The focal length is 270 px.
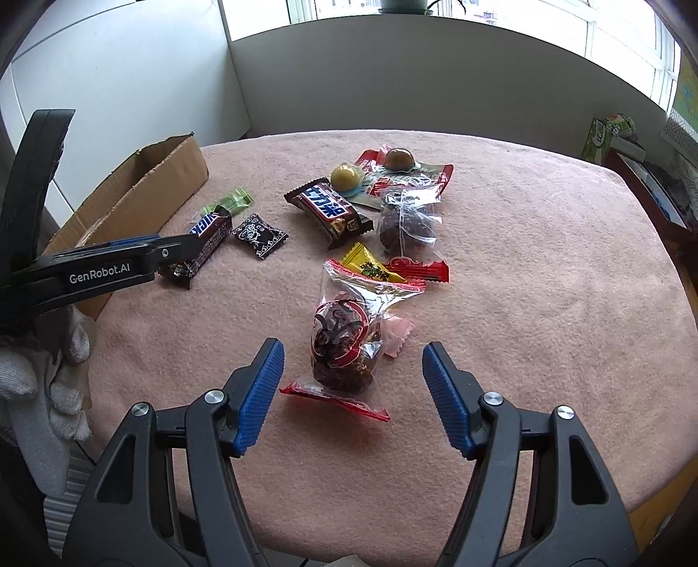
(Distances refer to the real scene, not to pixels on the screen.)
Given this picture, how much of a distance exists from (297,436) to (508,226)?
0.214m

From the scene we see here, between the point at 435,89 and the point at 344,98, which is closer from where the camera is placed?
the point at 435,89

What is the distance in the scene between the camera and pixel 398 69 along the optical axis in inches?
21.65

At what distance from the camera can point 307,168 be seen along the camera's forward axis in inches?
10.69

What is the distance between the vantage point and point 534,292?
0.152m

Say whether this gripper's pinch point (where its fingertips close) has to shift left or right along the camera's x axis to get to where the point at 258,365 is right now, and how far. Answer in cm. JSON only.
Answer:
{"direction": "left", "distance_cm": 3.6}

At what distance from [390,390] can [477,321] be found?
6.6 centimetres

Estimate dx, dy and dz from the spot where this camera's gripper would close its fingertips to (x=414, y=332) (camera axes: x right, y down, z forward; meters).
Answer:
(0.035, -0.004, 0.018)

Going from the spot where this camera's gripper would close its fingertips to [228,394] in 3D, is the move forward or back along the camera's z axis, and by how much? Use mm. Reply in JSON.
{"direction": "back", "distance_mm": 54}

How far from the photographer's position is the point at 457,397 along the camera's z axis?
0.075 m

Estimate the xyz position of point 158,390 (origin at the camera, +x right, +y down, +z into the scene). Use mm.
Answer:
(-128, 77, 133)

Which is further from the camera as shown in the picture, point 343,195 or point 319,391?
point 343,195

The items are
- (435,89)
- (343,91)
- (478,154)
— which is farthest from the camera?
(343,91)

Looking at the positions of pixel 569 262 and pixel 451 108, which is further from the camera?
pixel 451 108

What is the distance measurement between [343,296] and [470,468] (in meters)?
0.110

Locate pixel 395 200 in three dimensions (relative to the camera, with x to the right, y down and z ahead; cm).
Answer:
(3.1, -5.1, 17.7)

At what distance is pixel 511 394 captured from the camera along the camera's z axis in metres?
0.116

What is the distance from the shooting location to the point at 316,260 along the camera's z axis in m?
0.190

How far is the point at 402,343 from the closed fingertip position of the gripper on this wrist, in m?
0.030

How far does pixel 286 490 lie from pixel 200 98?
76.6 cm

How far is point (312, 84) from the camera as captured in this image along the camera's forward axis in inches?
24.35

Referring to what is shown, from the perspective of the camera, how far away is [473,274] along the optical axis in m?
0.169

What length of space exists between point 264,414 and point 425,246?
13.4 centimetres

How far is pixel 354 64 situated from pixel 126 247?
727mm

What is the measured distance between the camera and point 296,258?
19.3 centimetres

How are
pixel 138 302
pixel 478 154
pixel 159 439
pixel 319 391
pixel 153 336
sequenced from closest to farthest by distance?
pixel 159 439, pixel 319 391, pixel 153 336, pixel 138 302, pixel 478 154

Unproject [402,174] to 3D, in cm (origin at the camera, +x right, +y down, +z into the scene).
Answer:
(4.7, -8.9, 22.3)
